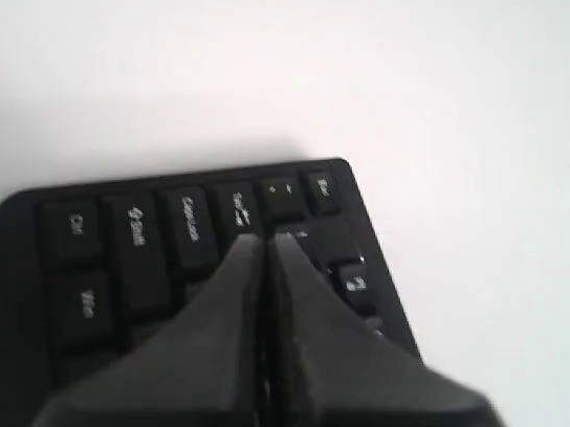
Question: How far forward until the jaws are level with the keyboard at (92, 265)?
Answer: 43 mm

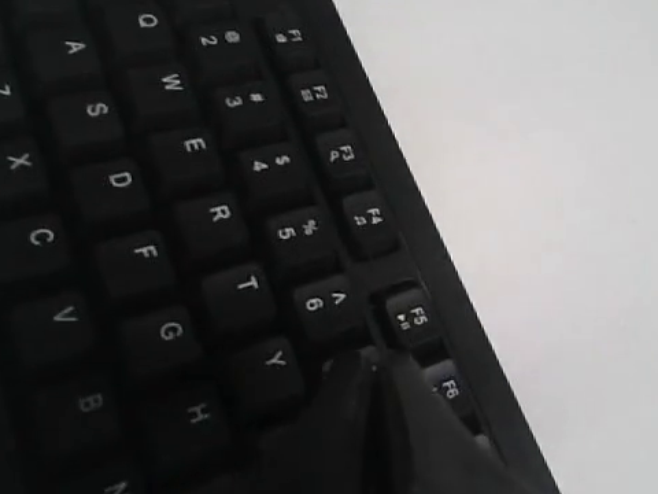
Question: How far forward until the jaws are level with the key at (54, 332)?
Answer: 24 mm

